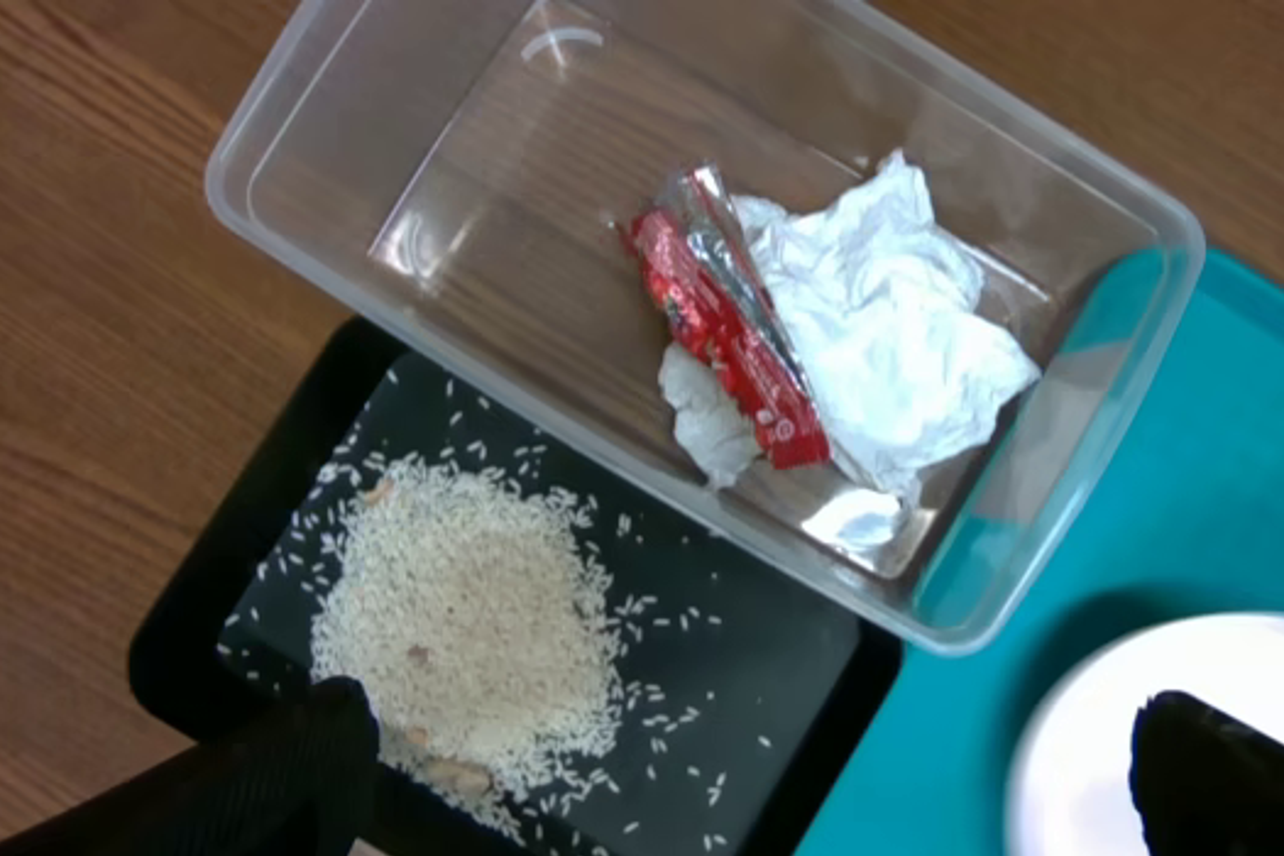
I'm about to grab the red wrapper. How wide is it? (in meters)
about 0.040 meters

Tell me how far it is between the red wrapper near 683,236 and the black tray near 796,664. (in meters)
about 0.195 meters

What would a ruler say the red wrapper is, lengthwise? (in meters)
about 0.123 meters

